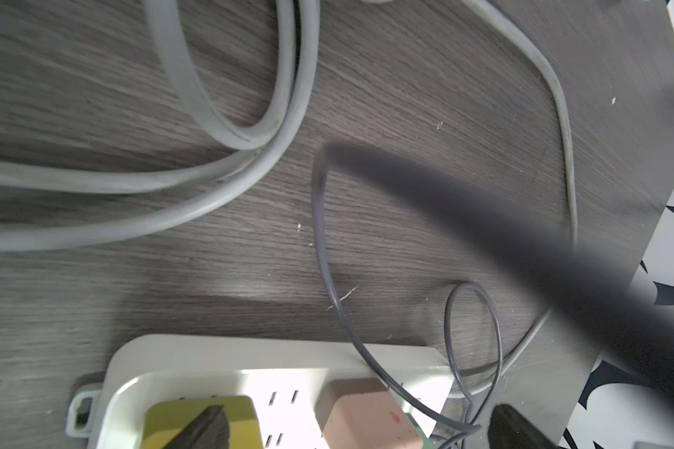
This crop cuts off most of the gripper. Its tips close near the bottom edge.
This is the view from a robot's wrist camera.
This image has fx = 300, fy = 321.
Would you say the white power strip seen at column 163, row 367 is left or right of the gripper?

left

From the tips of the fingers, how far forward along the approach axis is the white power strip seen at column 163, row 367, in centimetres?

~2.6 centimetres

